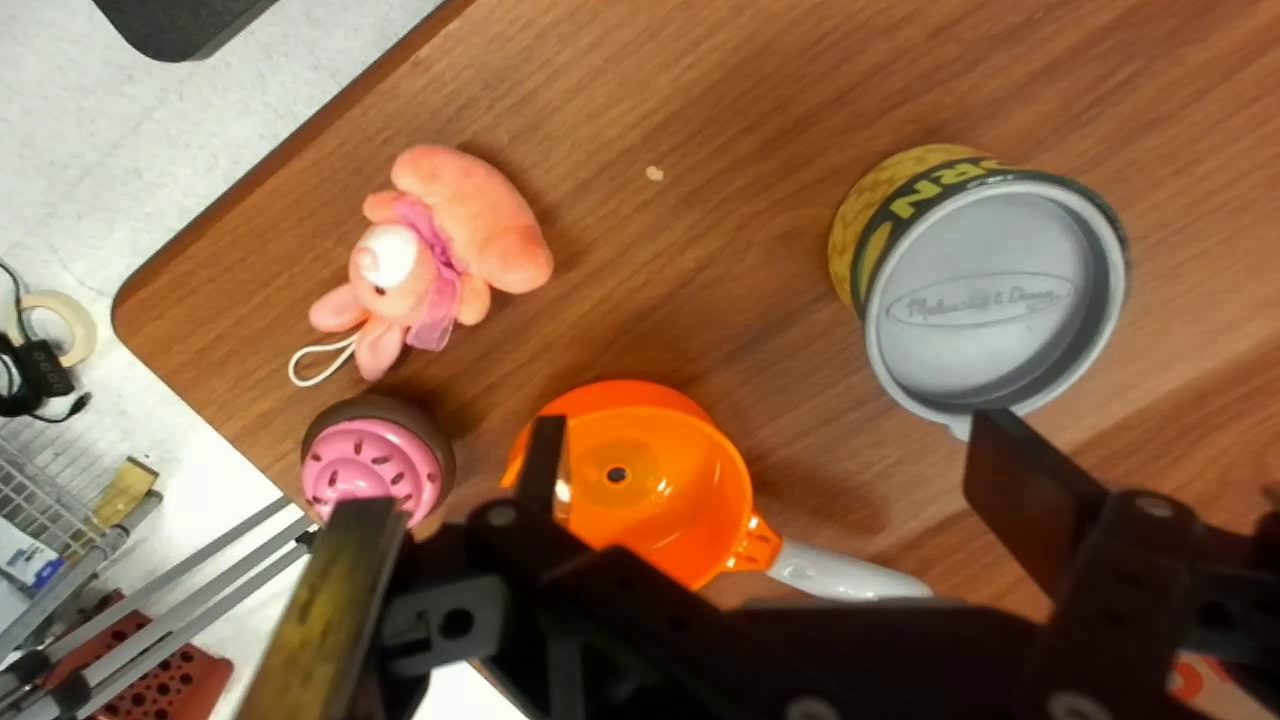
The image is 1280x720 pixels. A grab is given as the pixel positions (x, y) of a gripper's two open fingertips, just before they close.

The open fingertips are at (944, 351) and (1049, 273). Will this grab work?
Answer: No

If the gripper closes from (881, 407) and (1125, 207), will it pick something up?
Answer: Yes

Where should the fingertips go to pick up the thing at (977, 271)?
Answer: [[845, 378], [1067, 138]]

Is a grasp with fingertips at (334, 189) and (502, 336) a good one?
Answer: Yes

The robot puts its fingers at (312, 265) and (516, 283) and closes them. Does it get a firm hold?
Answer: No

